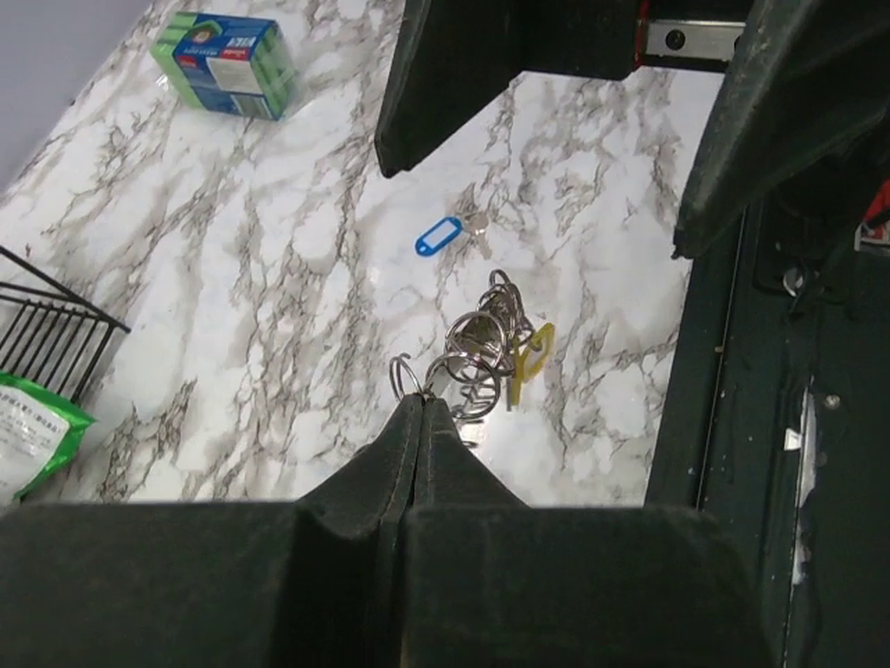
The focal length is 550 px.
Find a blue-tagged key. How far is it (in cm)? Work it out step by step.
Pixel: (440, 235)
Edges: (417, 253), (460, 220)
Apparent size = sqrt((460 - 417)^2 + (253 - 220)^2) = 54 px
Physical size: about 5.0 cm
Depth = focal length * physical size / apparent size = 550 * 5.0 / 54 = 50.9 cm
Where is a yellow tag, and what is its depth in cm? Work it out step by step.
Pixel: (538, 348)
Edges: (521, 382), (550, 325)
Apparent size = sqrt((550 - 521)^2 + (382 - 325)^2) = 64 px
Physical size: about 5.4 cm
Depth = focal length * physical size / apparent size = 550 * 5.4 / 64 = 46.4 cm
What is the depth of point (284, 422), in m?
0.443
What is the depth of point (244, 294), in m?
0.498
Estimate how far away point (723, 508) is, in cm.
38.0
